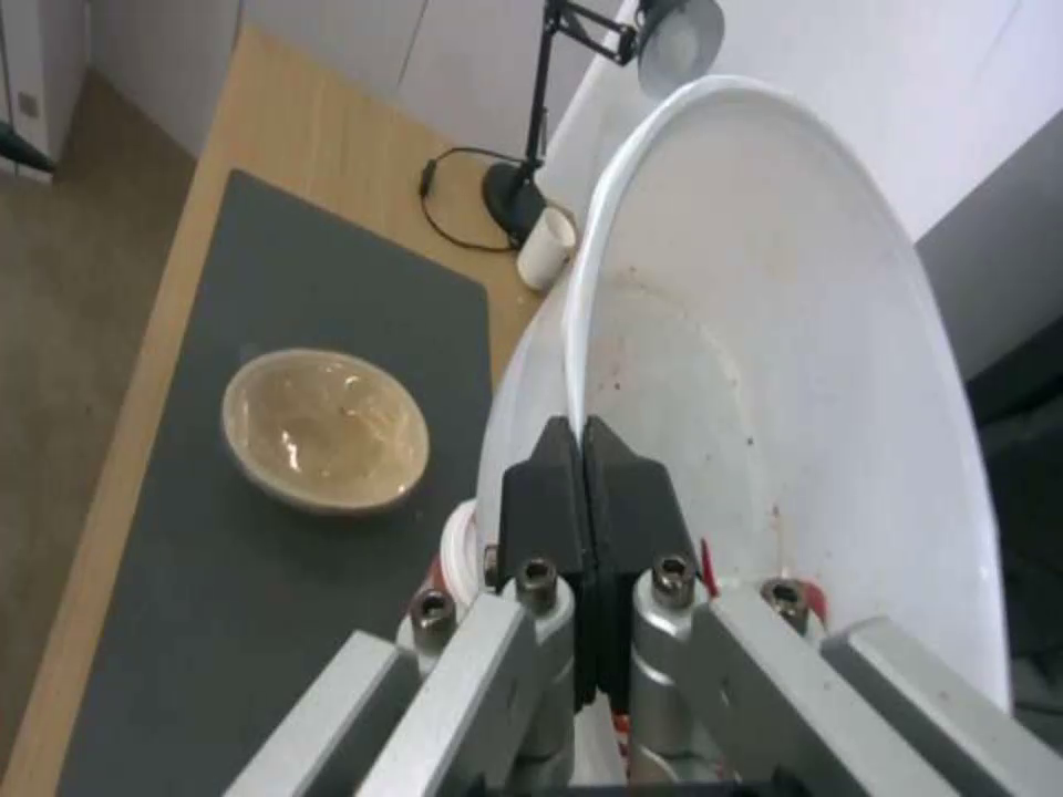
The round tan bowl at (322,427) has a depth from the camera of 624 millimetres.
